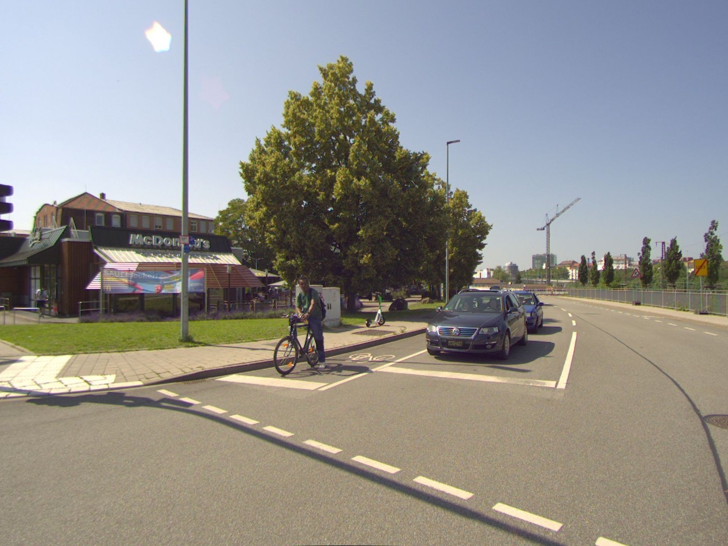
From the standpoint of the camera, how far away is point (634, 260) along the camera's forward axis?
42976 millimetres

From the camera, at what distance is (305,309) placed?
829 cm

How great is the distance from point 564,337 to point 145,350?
10.8 metres

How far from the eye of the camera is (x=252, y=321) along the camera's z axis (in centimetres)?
1423

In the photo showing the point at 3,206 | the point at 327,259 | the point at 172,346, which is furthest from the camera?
the point at 327,259

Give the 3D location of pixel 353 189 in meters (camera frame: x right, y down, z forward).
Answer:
(-0.44, -3.41, 19.09)

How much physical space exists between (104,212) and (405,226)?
63800mm

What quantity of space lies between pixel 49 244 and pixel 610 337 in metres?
29.4

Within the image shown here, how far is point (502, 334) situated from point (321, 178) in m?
12.1

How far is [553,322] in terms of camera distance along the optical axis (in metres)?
17.9

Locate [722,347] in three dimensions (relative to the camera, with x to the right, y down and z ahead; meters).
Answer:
(8.84, 1.76, 11.39)

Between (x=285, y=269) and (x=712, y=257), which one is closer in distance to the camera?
(x=285, y=269)

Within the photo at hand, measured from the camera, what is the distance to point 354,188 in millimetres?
18810

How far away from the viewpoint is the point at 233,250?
3436 cm

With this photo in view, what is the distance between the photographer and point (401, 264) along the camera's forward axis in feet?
73.2

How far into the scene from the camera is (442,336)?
9.70 metres

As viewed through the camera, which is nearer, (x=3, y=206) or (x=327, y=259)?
(x=3, y=206)

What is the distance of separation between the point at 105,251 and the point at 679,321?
96.5ft

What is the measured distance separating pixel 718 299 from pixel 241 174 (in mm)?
25201

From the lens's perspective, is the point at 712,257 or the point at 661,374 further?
the point at 712,257

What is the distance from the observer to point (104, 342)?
9772mm

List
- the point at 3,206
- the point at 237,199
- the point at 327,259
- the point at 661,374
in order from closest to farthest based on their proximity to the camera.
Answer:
the point at 3,206 < the point at 661,374 < the point at 327,259 < the point at 237,199

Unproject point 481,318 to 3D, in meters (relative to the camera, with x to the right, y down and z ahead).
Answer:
(2.44, 0.91, 9.43)
